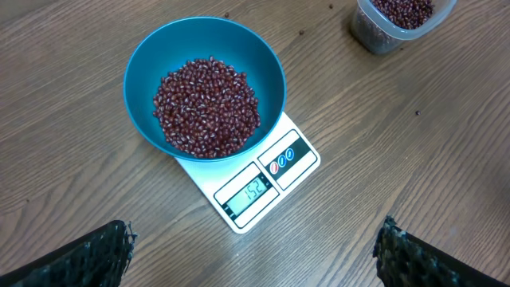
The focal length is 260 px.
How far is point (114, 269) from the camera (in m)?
0.086
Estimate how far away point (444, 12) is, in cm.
39.3
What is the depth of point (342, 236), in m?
0.345
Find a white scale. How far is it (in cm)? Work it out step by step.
Location: (245, 183)
Endpoints: (207, 199), (296, 127)
Size in pixels = sqrt((296 - 207)^2 + (199 - 127)^2) = 114 px
True size: about 15.1 cm
Distance = focal length * true size / size in pixels = 260 * 15.1 / 114 = 34.4 cm
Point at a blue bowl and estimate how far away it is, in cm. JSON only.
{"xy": [197, 37], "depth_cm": 31.3}
